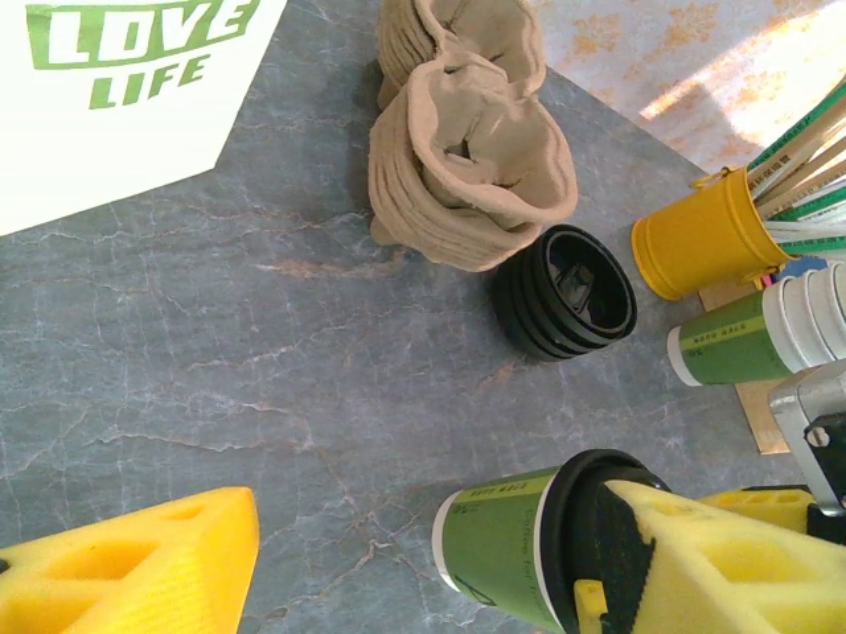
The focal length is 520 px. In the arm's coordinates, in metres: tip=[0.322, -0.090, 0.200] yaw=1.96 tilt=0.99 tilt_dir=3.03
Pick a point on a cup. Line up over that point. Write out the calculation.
Cup: at (509, 540)
Going straight down, the gripper lands at: (187, 517)
Error right in the picture ≈ 0.127 m
Error up in the picture ≈ -0.011 m
Picture right, in the arm's axes = (cos(yaw), sin(yaw)) = (cos(1.96), sin(1.96)) = (-0.379, 0.925)
Picture up, in the arm's axes = (-sin(yaw), cos(yaw)) = (-0.925, -0.379)
Move = error right × picture right + error up × picture up = 0.127 × (-0.379, 0.925) + (-0.011) × (-0.925, -0.379) = (-0.038, 0.122) m
New position = tip + move = (0.322, -0.090) + (-0.038, 0.122) = (0.284, 0.032) m
Length of the move = √((-0.038)² + 0.122²) = 0.128 m
Lined up before the move (within 0.02 m)? 0.128 ≥ 0.02, so no
